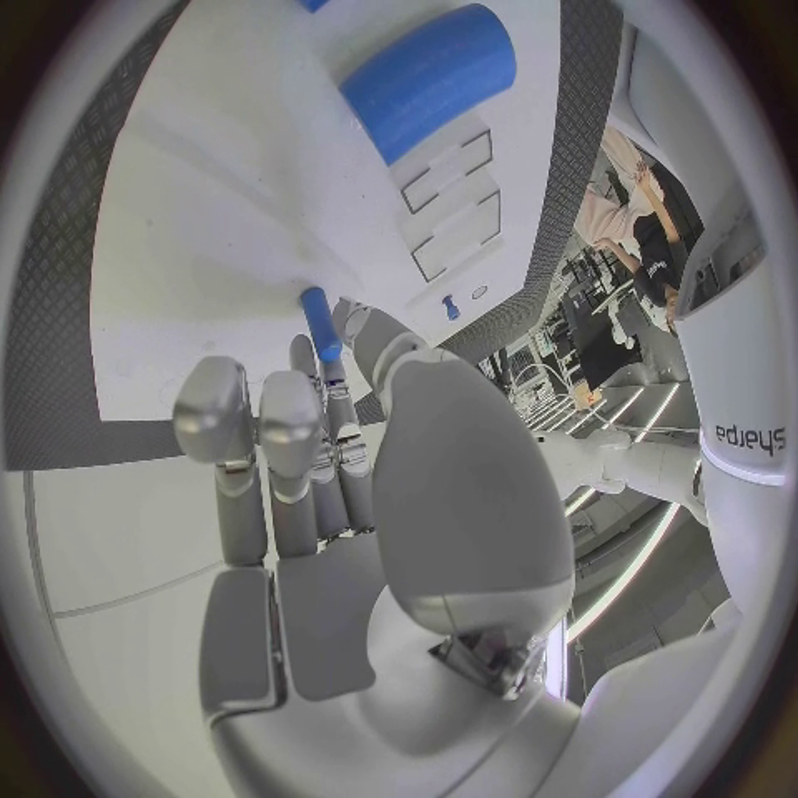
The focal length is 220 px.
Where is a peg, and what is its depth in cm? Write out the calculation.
Position in the image: (320, 325)
Edges: (308, 288), (333, 362)
Size in pixels = sqrt((333 - 308)^2 + (362 - 288)^2) = 78 px
Real size ≈ 4.7 cm
Depth = focal length * real size / size in pixels = 220 * 4.7 / 78 = 13.3 cm
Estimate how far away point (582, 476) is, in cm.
31.4
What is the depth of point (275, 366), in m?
0.201
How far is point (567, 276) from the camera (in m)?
1.736
